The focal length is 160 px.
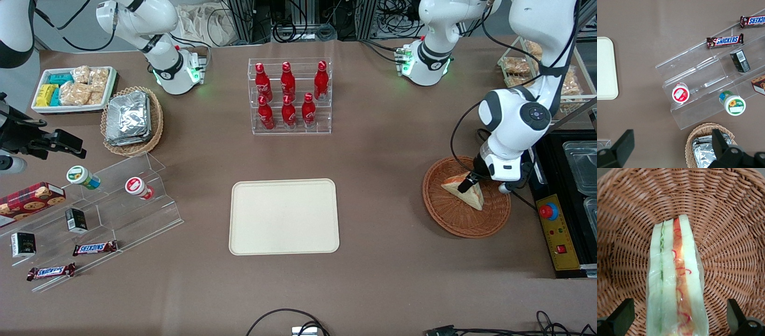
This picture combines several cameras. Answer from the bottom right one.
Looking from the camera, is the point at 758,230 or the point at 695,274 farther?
the point at 758,230

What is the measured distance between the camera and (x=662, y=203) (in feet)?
0.738

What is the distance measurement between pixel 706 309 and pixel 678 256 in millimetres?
114

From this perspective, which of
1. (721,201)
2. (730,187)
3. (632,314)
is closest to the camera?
(632,314)

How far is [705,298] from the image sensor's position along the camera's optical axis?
0.232 m

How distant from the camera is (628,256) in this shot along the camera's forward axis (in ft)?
0.748

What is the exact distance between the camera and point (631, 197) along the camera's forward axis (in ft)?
0.690

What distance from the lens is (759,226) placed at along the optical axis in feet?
0.700

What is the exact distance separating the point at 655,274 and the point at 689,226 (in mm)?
71

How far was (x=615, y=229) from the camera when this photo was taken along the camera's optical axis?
225mm

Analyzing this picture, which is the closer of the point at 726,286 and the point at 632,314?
the point at 632,314

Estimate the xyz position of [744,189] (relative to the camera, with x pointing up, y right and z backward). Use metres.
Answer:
(0.081, 0.082, -0.198)

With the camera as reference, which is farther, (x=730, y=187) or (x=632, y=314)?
(x=730, y=187)

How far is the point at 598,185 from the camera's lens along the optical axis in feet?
0.602

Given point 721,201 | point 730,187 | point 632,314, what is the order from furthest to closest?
point 721,201 → point 730,187 → point 632,314

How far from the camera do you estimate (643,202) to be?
0.224 meters

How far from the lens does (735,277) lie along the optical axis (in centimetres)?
22.8

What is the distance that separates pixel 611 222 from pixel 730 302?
7.00 inches

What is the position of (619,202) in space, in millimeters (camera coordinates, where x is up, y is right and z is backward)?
(62, -78, -205)

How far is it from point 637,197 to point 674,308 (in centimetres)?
15.6

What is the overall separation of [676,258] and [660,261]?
1.7 cm

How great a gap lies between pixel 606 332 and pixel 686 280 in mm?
72

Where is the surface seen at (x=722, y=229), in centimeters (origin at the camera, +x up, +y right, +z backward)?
(3.2, 5.9, -22.4)
